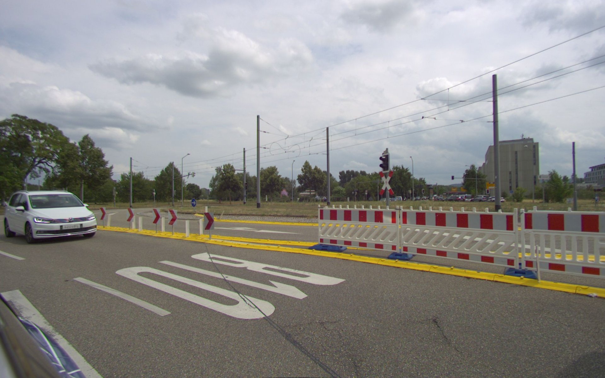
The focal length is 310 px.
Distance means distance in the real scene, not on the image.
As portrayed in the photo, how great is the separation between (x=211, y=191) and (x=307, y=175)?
23.9 metres

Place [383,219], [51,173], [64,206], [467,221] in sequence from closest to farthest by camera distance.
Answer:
[467,221] → [383,219] → [64,206] → [51,173]

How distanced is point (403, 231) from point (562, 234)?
4251mm

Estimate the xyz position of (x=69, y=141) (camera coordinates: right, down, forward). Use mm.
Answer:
(-34604, -6757, 47605)

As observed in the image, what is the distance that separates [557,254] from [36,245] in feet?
41.7

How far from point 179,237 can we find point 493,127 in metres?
19.9

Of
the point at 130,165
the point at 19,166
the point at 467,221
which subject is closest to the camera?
the point at 467,221

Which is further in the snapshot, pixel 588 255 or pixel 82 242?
pixel 82 242

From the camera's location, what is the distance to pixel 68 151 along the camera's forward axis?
4679cm

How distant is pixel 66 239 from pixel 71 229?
0.68m

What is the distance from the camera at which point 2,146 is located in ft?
155

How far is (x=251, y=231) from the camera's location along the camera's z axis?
1103cm

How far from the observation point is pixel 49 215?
32.7ft

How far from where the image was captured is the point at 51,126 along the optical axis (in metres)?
50.6

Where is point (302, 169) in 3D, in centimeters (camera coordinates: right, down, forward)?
(103, -430, 7720)

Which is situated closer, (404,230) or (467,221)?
(467,221)

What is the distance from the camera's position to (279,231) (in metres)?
10.7

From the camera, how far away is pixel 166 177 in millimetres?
70464

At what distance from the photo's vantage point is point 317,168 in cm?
7916

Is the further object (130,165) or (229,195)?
(229,195)

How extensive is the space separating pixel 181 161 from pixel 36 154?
2274 centimetres

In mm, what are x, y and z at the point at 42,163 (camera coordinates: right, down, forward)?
(-41266, -3748, 50802)

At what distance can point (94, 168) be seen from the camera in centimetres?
5056
